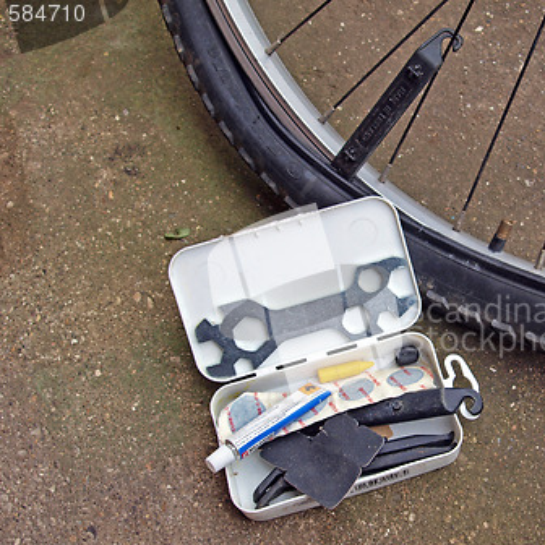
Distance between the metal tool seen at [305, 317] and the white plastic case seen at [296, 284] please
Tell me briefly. I'd say 0.8 in.
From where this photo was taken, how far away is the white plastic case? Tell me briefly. 26.0 in, roughly.
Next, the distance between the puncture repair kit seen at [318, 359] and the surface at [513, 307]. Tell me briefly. Straight line: 4.6 in.
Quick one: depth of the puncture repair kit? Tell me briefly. 25.8 in.
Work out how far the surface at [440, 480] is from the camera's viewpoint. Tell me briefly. That's 26.0 in.
